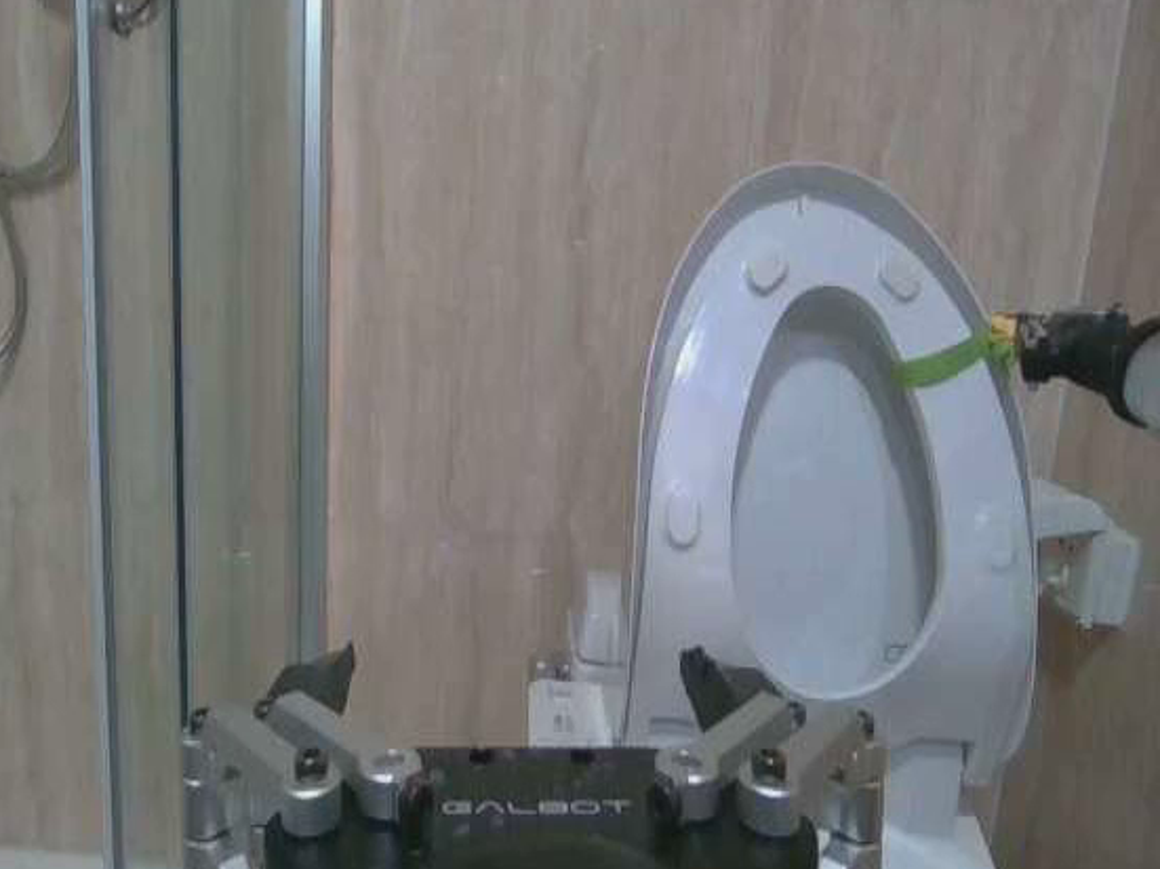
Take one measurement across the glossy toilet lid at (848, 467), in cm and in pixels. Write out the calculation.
True span ≈ 36.9 cm
Edges: (640, 454), (1026, 479)
Span in pixels = √((1026 - 640)² + (479 - 454)²) = 387 px
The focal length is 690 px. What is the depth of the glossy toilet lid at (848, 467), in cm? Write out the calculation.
Depth = focal length × true span / span in pixels = 690 × 36.9 / 387 = 65.8 cm
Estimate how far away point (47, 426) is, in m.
1.015
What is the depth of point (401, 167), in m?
0.968
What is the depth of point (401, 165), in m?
0.968
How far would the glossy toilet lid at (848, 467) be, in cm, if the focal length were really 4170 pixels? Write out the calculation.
Depth = focal length × true span / span in pixels = 4170 × 36.9 / 387 = 397.6 cm
